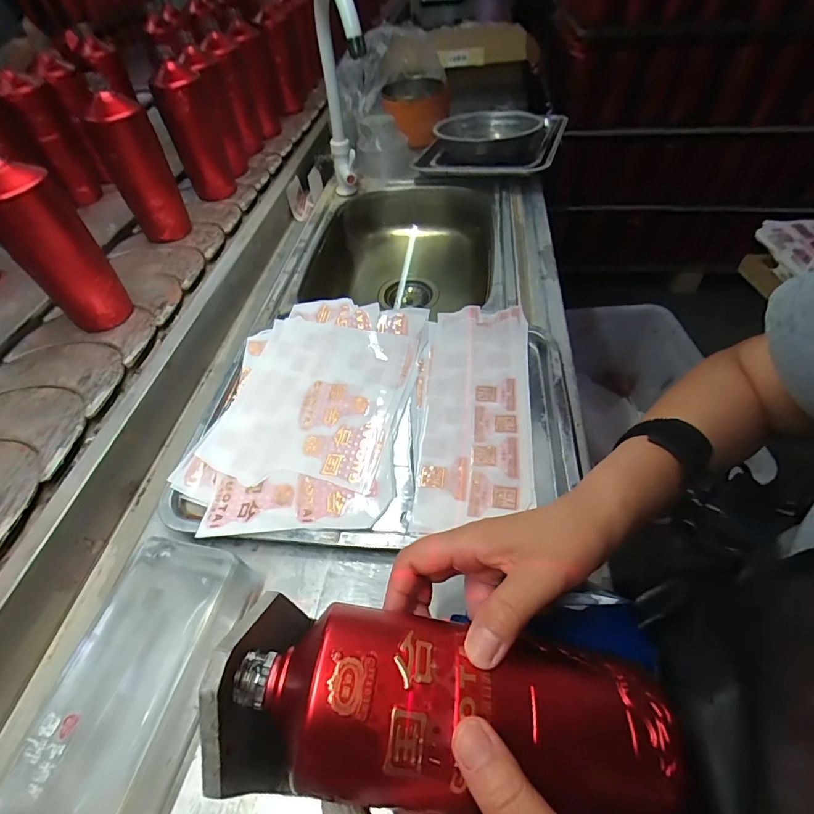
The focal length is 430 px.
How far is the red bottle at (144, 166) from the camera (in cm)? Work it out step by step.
Edges: (100, 90), (173, 242)
Real size ≈ 25.1 cm
Size in pixels = √((173 - 100)² + (242 - 90)²) = 169 px
Depth = focal length × real size / size in pixels = 430 × 25.1 / 169 = 63.9 cm
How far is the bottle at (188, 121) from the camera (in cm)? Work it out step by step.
Edges: (165, 60), (224, 199)
Real size ≈ 25.5 cm
Size in pixels = √((224 - 165)² + (199 - 60)²) = 151 px
Depth = focal length × real size / size in pixels = 430 × 25.5 / 151 = 72.6 cm
